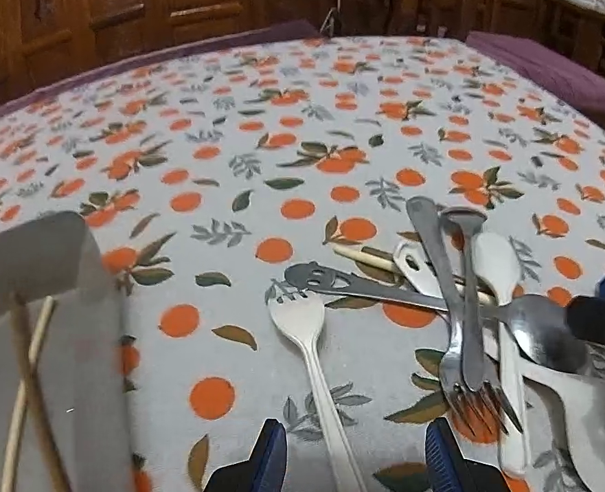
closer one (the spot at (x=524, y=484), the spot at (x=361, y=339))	the spot at (x=524, y=484)
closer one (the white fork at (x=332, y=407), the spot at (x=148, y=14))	the white fork at (x=332, y=407)
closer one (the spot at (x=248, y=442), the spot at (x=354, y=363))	the spot at (x=248, y=442)
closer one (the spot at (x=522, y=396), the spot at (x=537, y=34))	the spot at (x=522, y=396)
